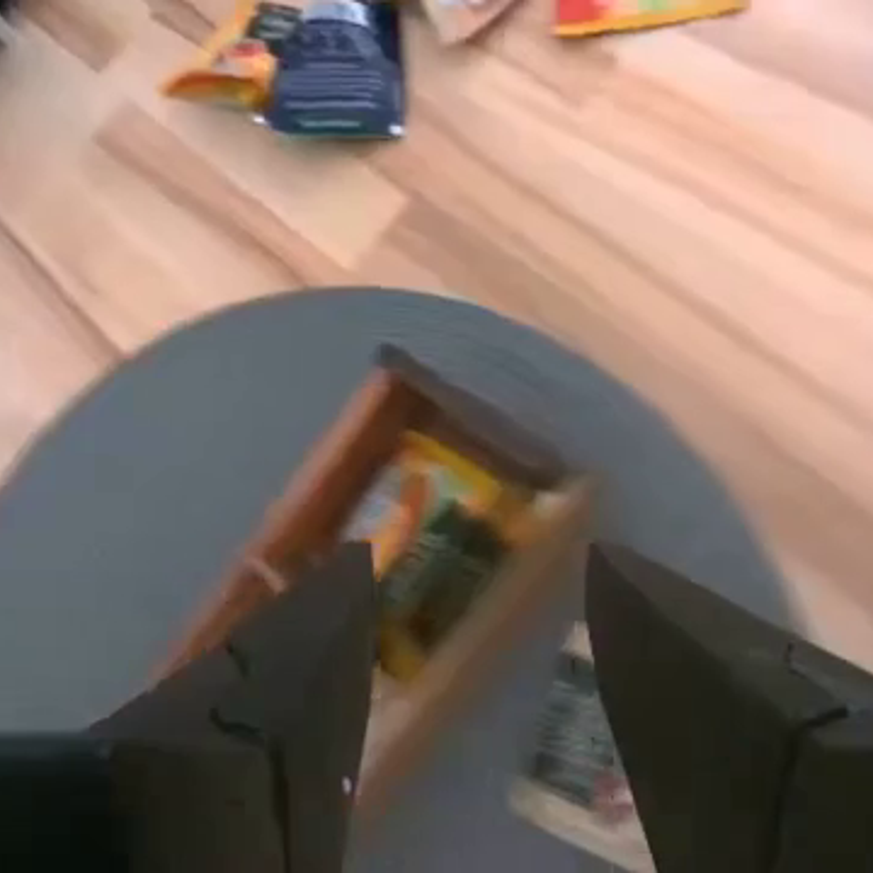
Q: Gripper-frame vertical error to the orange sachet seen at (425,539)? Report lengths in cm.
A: down: 5.4
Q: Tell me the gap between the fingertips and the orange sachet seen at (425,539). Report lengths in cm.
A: 12.5
